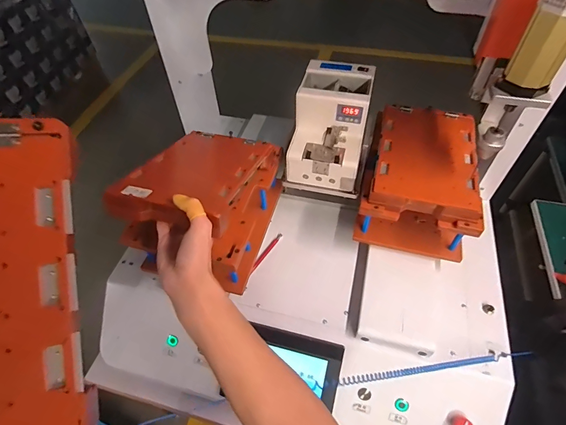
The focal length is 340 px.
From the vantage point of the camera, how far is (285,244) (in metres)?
0.690

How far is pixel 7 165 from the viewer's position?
0.861 ft

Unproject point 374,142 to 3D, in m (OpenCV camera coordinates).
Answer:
(0.171, -0.131, 0.638)

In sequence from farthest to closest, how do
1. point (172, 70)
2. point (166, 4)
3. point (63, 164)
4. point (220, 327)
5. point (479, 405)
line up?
point (172, 70) > point (166, 4) > point (479, 405) > point (220, 327) > point (63, 164)

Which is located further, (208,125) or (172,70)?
(208,125)

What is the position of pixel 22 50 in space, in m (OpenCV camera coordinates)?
(-1.346, -0.838, 1.764)

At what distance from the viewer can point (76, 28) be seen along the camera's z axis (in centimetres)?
212.5

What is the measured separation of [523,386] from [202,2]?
0.885m

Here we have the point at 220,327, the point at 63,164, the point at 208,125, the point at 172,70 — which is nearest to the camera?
the point at 63,164

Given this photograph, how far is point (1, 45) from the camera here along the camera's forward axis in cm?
167.6

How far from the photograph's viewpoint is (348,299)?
61.4cm

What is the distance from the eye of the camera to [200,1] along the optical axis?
62.5cm

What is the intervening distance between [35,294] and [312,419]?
0.276m

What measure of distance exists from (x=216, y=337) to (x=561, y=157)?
139.3 centimetres

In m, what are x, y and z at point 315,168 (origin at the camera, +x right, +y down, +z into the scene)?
(0.059, -0.080, 0.619)

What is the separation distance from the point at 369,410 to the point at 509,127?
1.791 feet

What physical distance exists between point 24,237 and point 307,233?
0.512 metres

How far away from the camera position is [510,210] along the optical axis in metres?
1.449

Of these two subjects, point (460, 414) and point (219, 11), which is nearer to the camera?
point (460, 414)

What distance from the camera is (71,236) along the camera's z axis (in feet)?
0.889

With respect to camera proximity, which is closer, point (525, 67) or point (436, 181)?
point (525, 67)

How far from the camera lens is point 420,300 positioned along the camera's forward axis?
1.945 feet

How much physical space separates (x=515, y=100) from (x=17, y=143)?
525 millimetres
